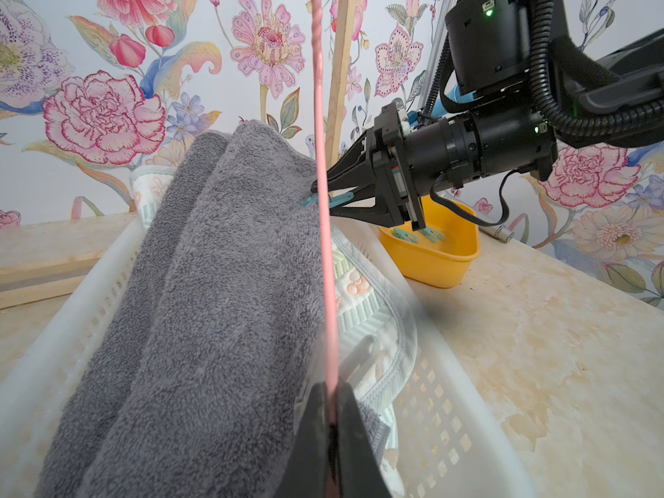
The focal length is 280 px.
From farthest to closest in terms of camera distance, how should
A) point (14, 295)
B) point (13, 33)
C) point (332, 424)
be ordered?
1. point (13, 33)
2. point (14, 295)
3. point (332, 424)

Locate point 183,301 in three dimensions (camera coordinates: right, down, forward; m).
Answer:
(-0.089, 0.029, 0.169)

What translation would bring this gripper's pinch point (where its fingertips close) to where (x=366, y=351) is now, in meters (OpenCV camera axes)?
(0.026, 0.027, 0.126)

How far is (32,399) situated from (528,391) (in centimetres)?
42.0

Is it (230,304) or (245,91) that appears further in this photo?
(245,91)

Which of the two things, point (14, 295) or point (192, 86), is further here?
point (192, 86)

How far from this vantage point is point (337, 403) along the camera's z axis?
3.32 inches

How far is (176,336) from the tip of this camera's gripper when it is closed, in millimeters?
105

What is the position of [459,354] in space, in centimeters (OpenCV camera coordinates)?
(15.8, 12.1, 34.7)

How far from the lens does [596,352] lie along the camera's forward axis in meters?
0.38

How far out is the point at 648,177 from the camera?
19.92 inches

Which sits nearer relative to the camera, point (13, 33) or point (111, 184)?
point (13, 33)

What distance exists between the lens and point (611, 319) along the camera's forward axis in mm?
440

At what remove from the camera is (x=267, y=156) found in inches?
11.22

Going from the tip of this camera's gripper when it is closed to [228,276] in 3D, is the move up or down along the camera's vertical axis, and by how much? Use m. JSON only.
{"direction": "up", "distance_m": 0.032}

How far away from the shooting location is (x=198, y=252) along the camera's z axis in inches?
7.56

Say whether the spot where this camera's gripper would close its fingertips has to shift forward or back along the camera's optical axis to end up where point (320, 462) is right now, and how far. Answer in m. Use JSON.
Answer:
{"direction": "back", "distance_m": 0.031}

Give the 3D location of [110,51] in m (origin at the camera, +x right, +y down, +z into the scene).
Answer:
(-0.328, -0.274, 0.408)

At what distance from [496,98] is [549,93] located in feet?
0.12

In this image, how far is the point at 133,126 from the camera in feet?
1.52

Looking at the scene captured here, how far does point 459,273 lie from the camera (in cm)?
42.8

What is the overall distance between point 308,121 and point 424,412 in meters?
0.60

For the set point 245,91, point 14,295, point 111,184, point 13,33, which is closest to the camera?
point 14,295

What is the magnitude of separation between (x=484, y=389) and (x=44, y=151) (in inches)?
26.41

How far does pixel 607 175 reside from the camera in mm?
548

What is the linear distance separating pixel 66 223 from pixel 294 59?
19.53 inches

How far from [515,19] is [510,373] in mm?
330
